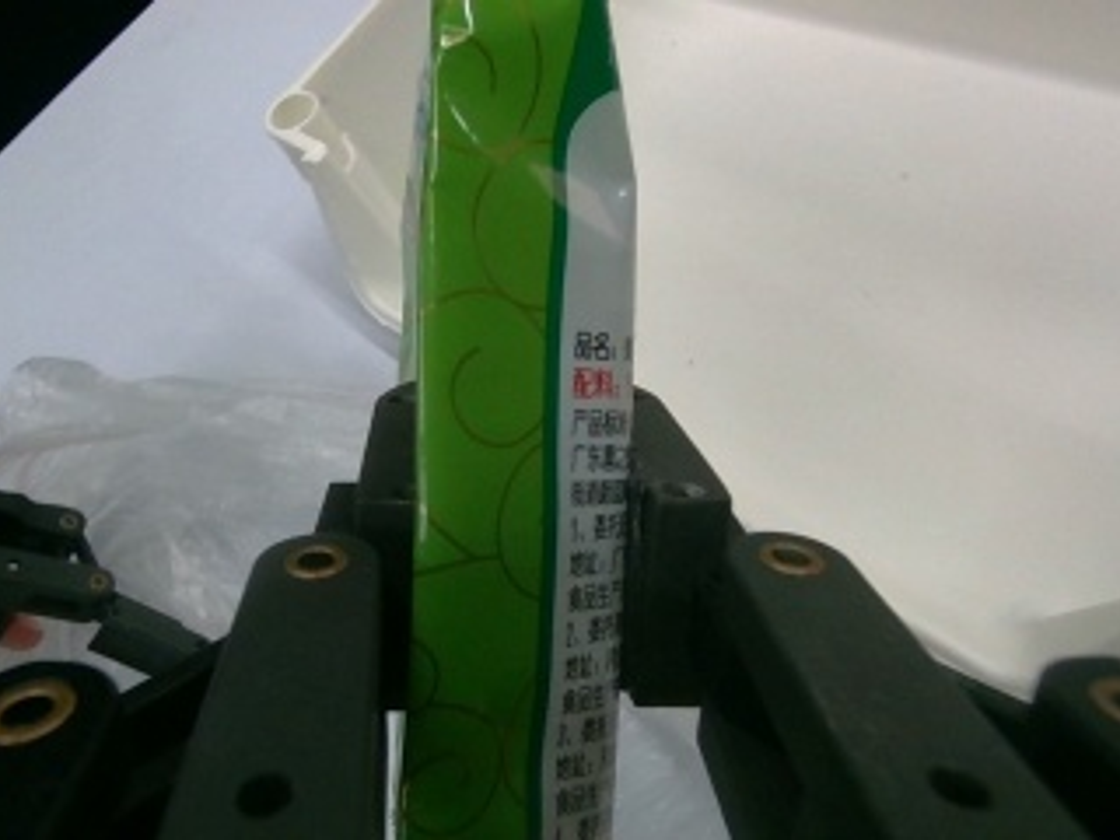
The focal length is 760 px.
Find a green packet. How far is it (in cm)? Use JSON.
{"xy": [516, 236], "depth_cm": 7.6}
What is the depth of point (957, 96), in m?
0.262
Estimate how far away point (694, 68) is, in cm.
30.5
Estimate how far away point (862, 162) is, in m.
0.263
